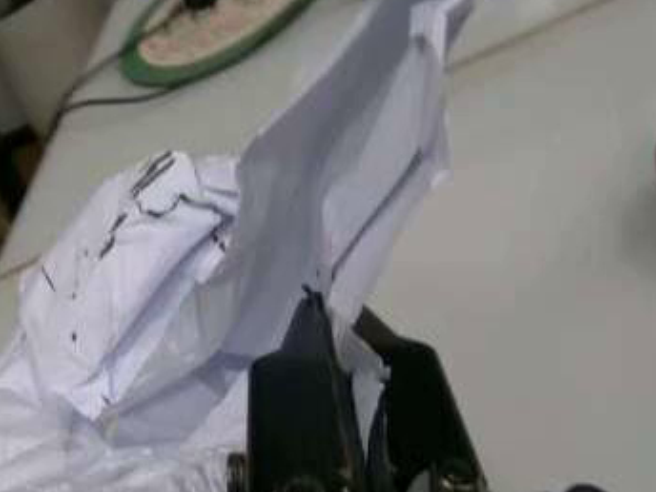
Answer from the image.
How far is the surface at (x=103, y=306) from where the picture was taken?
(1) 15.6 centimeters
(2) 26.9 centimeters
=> (1)
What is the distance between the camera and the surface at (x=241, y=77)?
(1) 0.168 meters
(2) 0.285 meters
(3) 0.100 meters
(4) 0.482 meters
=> (4)
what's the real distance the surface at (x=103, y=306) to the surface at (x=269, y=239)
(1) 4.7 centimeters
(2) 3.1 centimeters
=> (1)
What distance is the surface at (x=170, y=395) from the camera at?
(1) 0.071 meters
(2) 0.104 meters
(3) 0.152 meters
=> (3)
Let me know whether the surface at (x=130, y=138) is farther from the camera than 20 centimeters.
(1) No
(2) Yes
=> (2)
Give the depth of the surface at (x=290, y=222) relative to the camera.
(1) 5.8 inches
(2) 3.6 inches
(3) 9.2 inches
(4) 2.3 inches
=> (1)
